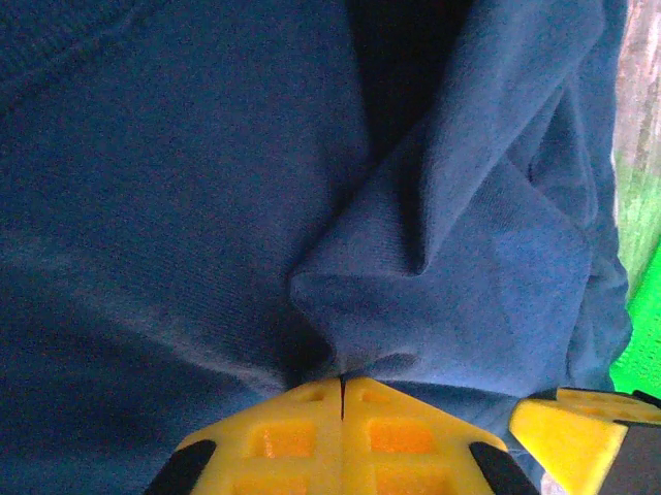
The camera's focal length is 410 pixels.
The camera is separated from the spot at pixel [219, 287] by 0.083 m.
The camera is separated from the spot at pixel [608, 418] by 0.156 m.
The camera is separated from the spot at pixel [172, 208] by 0.076 m.
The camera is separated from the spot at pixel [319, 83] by 0.088 m.
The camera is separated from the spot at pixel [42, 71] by 0.060 m.
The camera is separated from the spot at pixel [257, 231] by 0.087 m.
